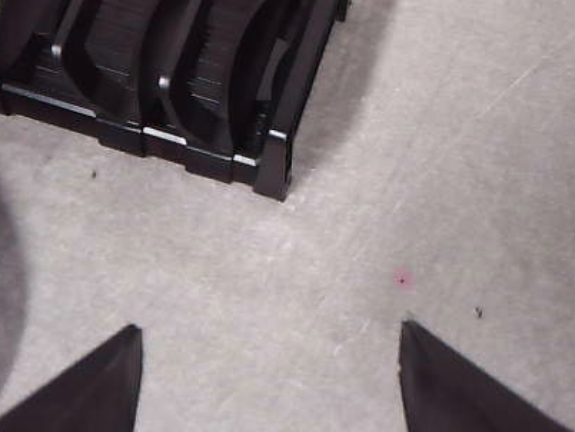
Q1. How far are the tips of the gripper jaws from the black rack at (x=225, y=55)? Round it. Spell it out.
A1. Twenty-three centimetres

